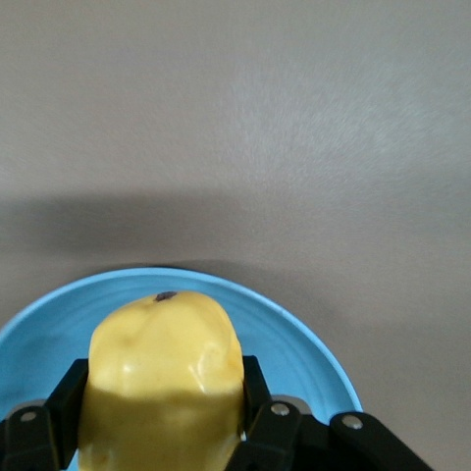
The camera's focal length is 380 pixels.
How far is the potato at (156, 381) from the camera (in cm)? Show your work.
Real size ≈ 5.5 cm
Endpoints: (87, 381), (243, 381)
Size in the image = 243 − 87 = 156 px
Distance from the camera = focal length × real size ÷ size in the image = 380 × 5.5 ÷ 156 = 13.4 cm
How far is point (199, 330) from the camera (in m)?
0.134
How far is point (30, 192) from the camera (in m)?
0.190
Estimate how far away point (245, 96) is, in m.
0.175
